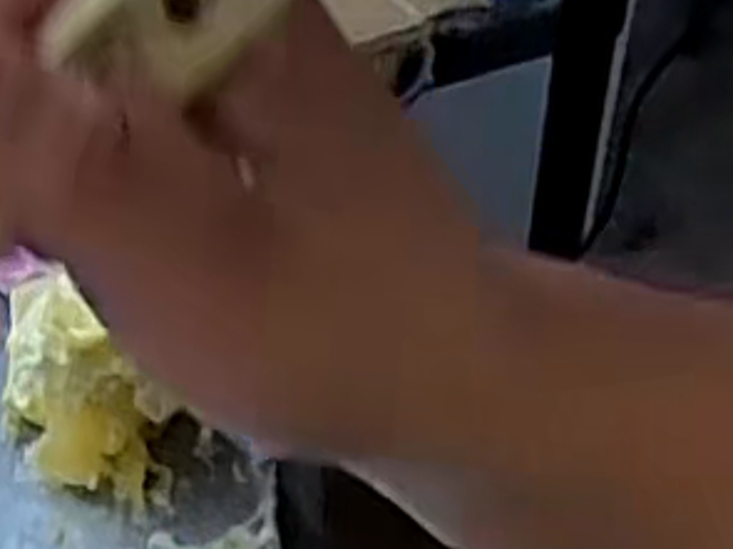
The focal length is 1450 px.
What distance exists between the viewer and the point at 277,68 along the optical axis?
0.20 metres

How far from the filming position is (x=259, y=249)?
19.1cm

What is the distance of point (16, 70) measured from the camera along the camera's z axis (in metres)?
0.18

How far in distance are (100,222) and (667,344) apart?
132 millimetres

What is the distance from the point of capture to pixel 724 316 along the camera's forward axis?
0.30 metres

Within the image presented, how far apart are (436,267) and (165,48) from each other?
5.5cm

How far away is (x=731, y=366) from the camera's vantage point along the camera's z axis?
0.29 meters

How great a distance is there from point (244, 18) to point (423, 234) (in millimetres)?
43

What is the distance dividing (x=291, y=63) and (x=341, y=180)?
0.058ft

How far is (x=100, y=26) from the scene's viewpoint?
186 millimetres

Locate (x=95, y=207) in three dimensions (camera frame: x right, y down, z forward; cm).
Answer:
(-3.4, -0.9, 18.0)

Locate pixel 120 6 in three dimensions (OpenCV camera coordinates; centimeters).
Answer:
(-3.2, -3.5, 18.6)

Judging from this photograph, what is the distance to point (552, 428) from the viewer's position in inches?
9.67

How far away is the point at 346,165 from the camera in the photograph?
20.4 centimetres

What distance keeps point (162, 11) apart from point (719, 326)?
0.15m

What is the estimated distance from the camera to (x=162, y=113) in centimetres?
19.0

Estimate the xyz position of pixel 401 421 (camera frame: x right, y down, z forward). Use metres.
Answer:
(0.005, 0.022, 0.223)
